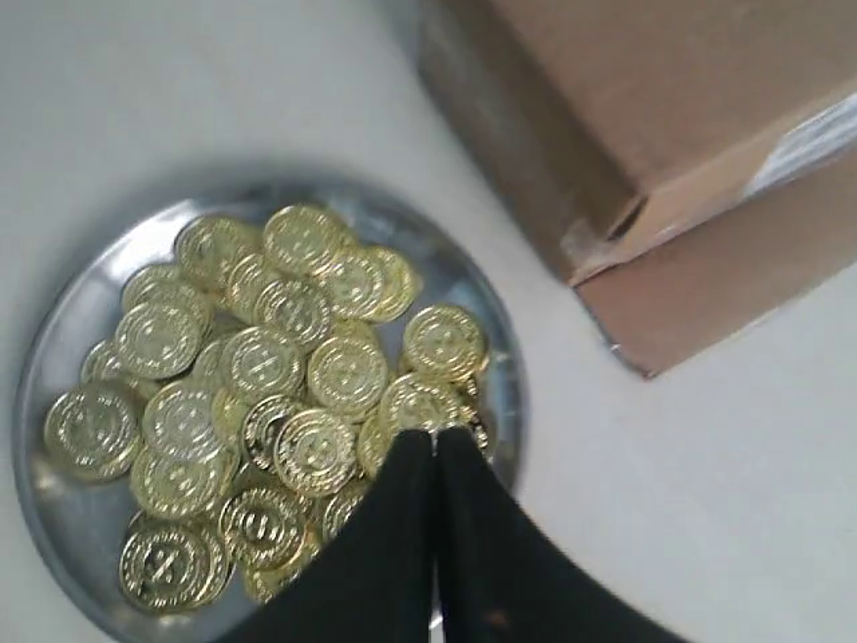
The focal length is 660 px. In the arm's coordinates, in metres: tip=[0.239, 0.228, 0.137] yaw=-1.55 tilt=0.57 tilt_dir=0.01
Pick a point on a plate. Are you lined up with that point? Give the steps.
Plate: at (75, 521)
Where the gripper would land: (418, 455)
Error right in the picture ≈ -0.131 m
Error up in the picture ≈ -0.026 m
Picture right, in the arm's axes = (cos(yaw), sin(yaw)) = (cos(-1.55), sin(-1.55)) = (0.021, -1.000)
Picture up, in the arm's axes = (-sin(yaw), cos(yaw)) = (1.000, 0.021)
Move = error right × picture right + error up × picture up = -0.131 × (0.021, -1.000) + (-0.026) × (1.000, 0.021) = (-0.029, 0.130) m
Target = tip + move = (0.239, 0.228) + (-0.029, 0.130) = (0.210, 0.358) m
Distance to move = √((-0.029)² + 0.130²) = 0.133 m
Lined up (within 0.02 m)? 0.133 ≥ 0.02, so no
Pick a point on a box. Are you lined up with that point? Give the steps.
Box: at (623, 121)
Where the gripper would land: (418, 455)
Error right in the picture ≈ 0.060 m
Error up in the picture ≈ 0.104 m
Picture right, in the arm's axes = (cos(yaw), sin(yaw)) = (cos(-1.55), sin(-1.55)) = (0.021, -1.000)
Picture up, in the arm's axes = (-sin(yaw), cos(yaw)) = (1.000, 0.021)
Move = error right × picture right + error up × picture up = 0.060 × (0.021, -1.000) + 0.104 × (1.000, 0.021) = (0.105, -0.058) m
Target = tip + move = (0.239, 0.228) + (0.105, -0.058) = (0.344, 0.170) m
Distance to move = √(0.105² + (-0.058)²) = 0.120 m
Lined up (within 0.02 m)? 0.120 ≥ 0.02, so no
